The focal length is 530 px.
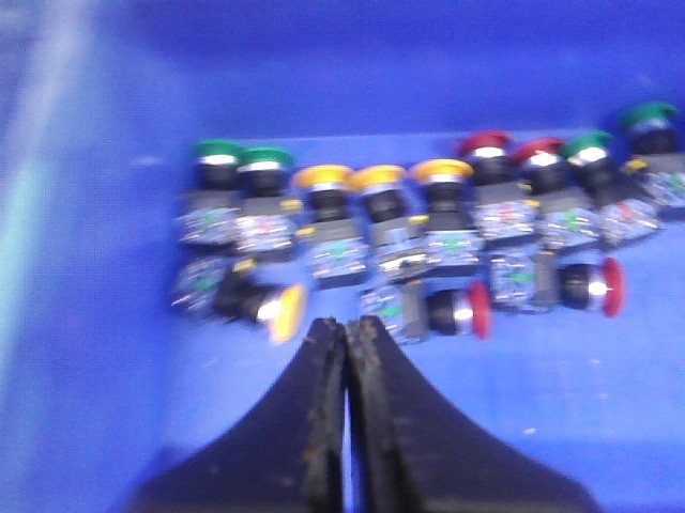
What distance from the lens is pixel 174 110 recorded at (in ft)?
1.089

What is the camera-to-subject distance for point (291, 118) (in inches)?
14.36

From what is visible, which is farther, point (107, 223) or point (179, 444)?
point (179, 444)

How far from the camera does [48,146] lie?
0.214m

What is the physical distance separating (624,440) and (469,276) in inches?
5.11

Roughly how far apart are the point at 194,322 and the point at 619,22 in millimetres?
304

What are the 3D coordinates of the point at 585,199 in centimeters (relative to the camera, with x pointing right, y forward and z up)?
(15.5, 33.9, 2.3)

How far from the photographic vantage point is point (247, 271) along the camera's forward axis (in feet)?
1.085

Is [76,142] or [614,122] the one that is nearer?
[76,142]

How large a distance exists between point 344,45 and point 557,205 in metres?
0.167

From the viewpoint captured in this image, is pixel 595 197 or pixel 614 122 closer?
pixel 595 197

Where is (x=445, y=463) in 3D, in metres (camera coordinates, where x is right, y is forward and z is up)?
(0.012, 0.060, -0.026)

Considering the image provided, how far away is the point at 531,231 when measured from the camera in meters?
0.333

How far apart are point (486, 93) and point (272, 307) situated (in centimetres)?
19.3

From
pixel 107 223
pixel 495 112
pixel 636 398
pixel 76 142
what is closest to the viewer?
pixel 76 142

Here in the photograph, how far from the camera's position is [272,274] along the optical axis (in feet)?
1.156

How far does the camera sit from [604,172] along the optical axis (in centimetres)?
34.4

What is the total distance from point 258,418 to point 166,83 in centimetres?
28.5

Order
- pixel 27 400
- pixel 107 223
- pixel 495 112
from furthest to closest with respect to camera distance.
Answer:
pixel 495 112, pixel 107 223, pixel 27 400

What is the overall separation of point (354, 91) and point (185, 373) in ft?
0.678

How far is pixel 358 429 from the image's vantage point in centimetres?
9.3

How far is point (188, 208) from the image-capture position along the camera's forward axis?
13.52 inches

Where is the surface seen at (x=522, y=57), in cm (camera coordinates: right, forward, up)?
(10.7, 31.6, 10.6)
